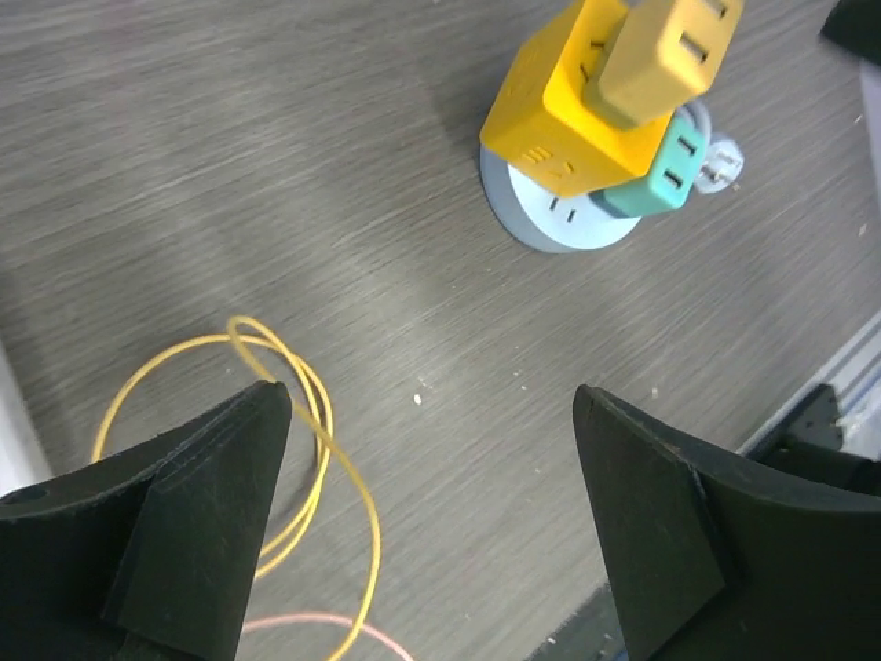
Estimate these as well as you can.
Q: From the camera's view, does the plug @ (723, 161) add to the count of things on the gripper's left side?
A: no
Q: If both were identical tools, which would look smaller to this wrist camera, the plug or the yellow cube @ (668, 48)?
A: the plug
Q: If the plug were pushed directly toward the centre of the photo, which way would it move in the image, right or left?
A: left
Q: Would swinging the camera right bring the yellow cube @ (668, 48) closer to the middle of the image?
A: yes
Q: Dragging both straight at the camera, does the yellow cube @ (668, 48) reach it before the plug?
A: yes
